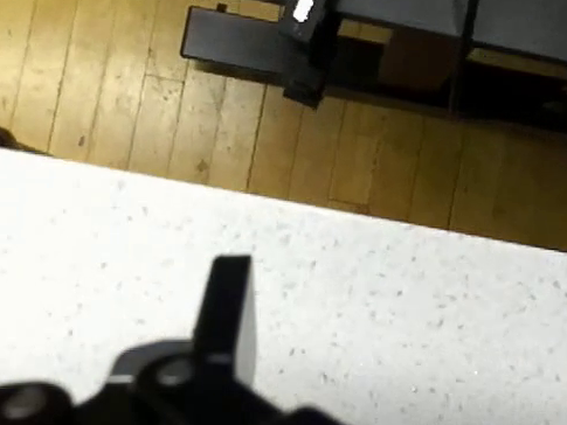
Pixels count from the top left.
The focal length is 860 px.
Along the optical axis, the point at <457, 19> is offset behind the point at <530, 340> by 6.0cm.
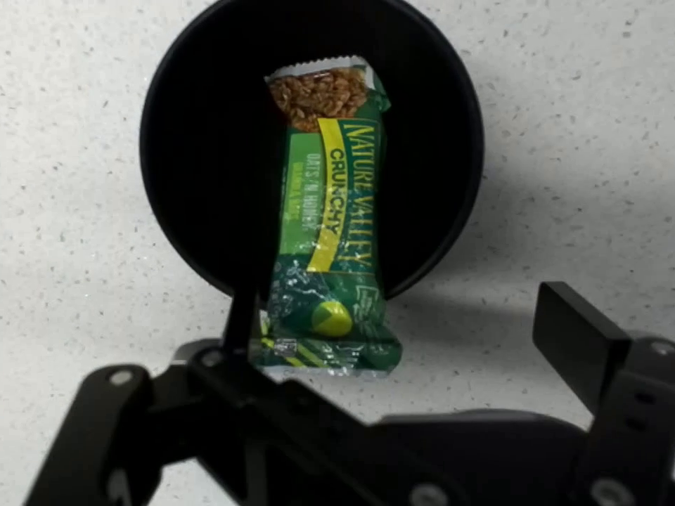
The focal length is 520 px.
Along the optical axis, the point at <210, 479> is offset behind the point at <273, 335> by 13.7cm.
